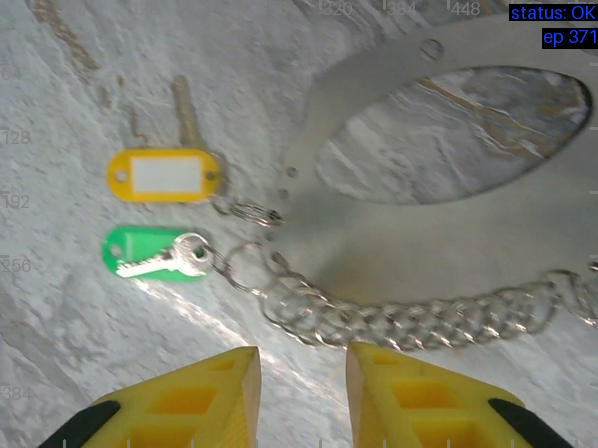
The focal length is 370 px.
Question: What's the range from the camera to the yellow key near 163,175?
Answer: The z-distance from the camera to the yellow key near 163,175 is 15.4 centimetres.

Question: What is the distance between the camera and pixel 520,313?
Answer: The camera depth at pixel 520,313 is 15.6 centimetres.

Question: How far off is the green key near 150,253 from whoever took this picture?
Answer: The distance from the camera to the green key near 150,253 is 15.7 centimetres.

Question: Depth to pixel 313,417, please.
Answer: Pixel 313,417 is at a depth of 16.2 centimetres.

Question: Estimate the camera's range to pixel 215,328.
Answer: The estimated depth of pixel 215,328 from the camera is 16.0 centimetres.

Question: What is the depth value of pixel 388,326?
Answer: In camera coordinates, pixel 388,326 has a depth of 15.8 centimetres.

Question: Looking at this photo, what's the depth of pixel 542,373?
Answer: Measured from the camera, pixel 542,373 is 15.8 centimetres away.

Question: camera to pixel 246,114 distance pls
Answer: Relative to the camera, pixel 246,114 sits at a depth of 15.2 centimetres.

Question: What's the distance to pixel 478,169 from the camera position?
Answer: The distance from the camera to pixel 478,169 is 15.1 centimetres.

